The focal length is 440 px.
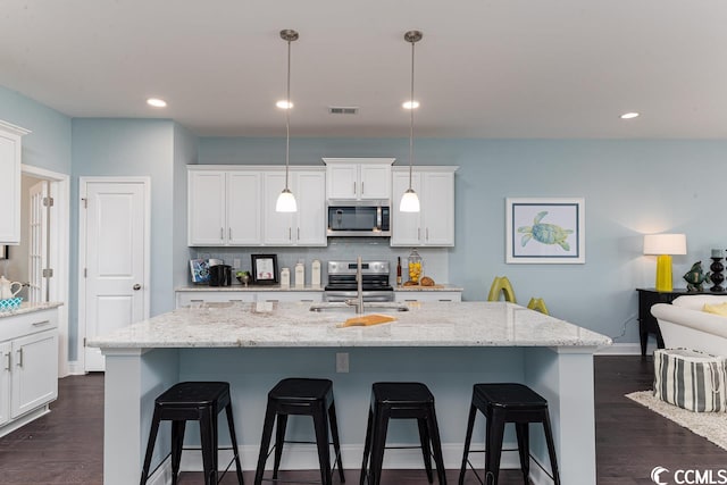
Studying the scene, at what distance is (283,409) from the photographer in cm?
204

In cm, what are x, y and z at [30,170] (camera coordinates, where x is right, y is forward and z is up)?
(-291, 382, 63)

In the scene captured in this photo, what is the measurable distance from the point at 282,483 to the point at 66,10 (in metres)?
2.86

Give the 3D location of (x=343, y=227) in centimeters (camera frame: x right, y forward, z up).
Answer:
(-22, 474, 16)

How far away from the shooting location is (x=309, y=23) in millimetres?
2590

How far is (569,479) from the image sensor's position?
2.01 metres

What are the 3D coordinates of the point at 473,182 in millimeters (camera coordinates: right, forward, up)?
(1311, 5227, 720)

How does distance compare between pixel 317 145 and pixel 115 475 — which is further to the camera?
pixel 317 145

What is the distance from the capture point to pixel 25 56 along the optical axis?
2.99 metres

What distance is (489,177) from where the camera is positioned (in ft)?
17.2

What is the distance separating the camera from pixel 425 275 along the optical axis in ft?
16.9

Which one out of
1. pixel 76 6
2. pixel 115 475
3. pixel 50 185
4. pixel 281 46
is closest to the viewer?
pixel 115 475

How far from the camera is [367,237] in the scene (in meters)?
5.12

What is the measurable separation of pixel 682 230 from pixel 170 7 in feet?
19.1

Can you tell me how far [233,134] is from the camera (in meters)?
5.06

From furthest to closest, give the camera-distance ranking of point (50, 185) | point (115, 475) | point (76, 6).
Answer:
point (50, 185)
point (76, 6)
point (115, 475)

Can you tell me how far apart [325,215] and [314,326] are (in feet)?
8.80

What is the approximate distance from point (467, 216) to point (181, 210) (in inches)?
127

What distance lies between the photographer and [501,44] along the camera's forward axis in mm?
2855

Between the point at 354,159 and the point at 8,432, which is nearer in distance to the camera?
the point at 8,432

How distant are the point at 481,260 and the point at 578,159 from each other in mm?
1697

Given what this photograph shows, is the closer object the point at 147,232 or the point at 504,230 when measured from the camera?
the point at 147,232

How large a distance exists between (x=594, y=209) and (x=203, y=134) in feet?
15.4
